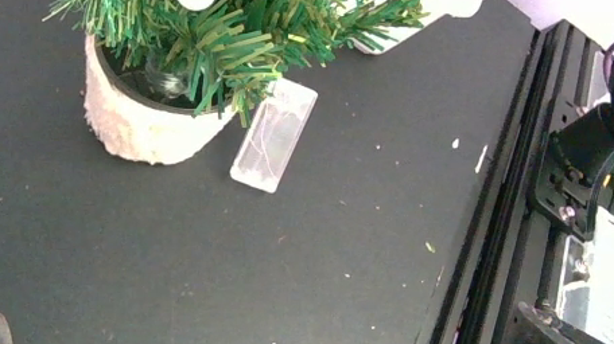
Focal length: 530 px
Query: Should the white pot located at (138, 128) be moved right or left so that it lands in the horizontal middle of the photo?
Result: right
Query: Is 10 cm of forward travel enough to carry the fingertips beyond the point where they line up with the white pot located at (138, 128)? True or false?
Result: False
